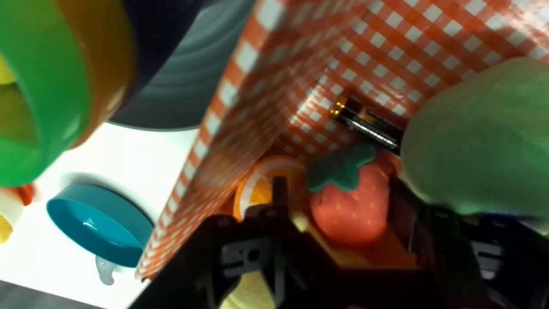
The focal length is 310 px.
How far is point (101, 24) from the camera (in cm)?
7.7
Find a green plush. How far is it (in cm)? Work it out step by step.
Location: (475, 151)
Edge pixels: (475, 76), (475, 212)
Size in pixels = 212 - 76 = 136 px
Actual size ~ 5.1 cm
Distance from the camera = focal length * actual size / size in pixels = 310 * 5.1 / 136 = 11.6 cm
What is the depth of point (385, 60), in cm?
14.3
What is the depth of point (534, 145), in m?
0.105
